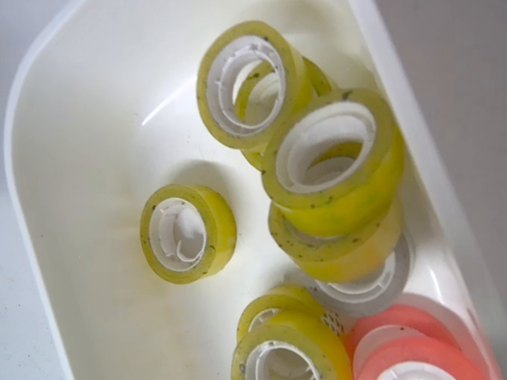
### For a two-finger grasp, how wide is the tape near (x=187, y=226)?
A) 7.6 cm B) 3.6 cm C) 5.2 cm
C

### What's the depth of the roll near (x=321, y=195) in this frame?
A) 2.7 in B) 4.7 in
B

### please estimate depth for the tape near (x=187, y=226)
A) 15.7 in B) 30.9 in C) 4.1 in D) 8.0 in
D

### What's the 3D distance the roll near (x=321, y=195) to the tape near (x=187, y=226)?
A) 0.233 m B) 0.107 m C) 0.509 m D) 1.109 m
B

